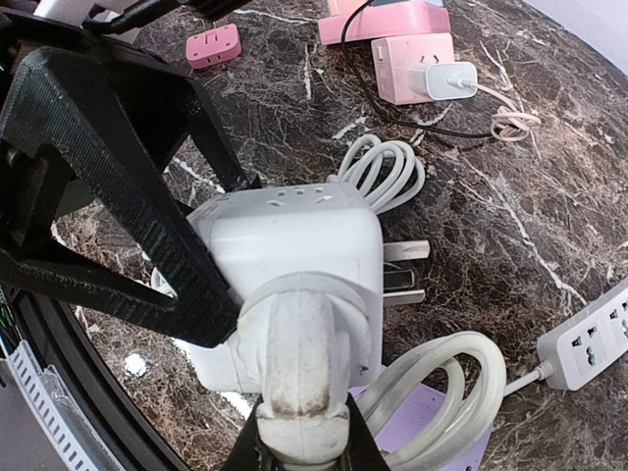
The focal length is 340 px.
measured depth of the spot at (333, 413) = 6 centimeters
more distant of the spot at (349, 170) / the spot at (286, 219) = the spot at (349, 170)
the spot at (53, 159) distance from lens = 6 centimeters
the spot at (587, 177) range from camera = 26 centimeters
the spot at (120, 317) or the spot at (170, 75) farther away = the spot at (170, 75)
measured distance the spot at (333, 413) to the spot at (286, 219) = 5 centimeters
